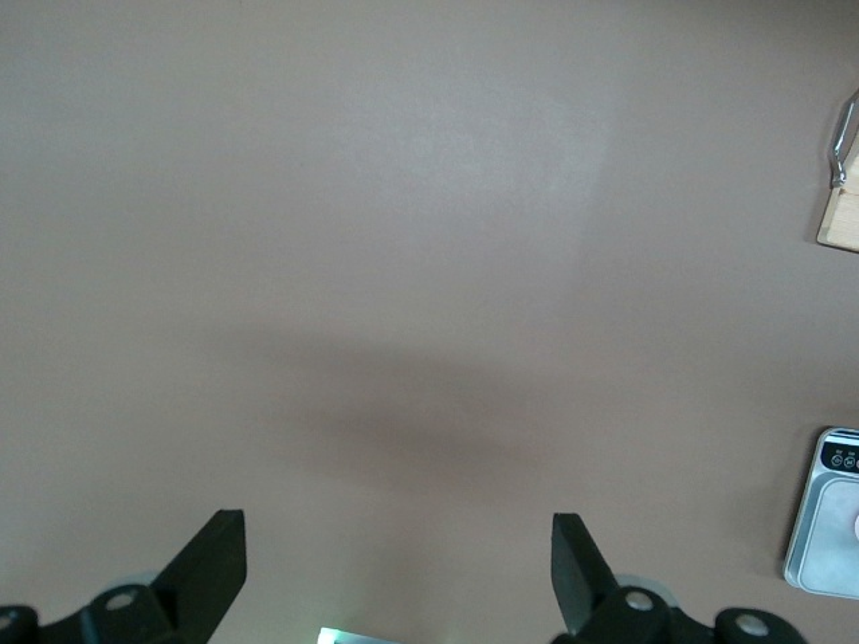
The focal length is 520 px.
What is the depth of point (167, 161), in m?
0.565
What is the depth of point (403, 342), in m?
0.595
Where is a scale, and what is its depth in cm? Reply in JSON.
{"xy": [822, 562], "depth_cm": 59.6}
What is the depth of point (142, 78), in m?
0.550
